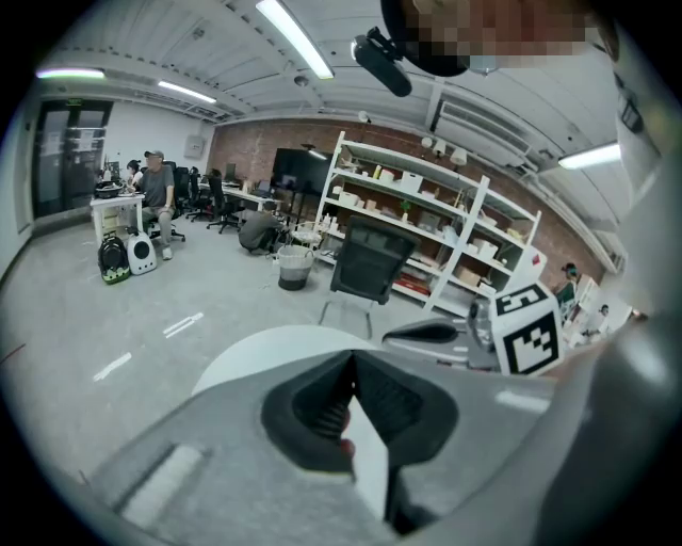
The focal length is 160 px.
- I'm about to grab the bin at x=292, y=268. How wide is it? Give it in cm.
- That'd be about 32.1 centimeters.
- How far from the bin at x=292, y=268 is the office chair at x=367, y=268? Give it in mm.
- Looks like 785 millimeters.
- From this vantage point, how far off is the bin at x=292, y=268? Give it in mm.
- I'd estimate 1520 millimeters.
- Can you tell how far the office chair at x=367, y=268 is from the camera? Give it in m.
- 1.111 meters.
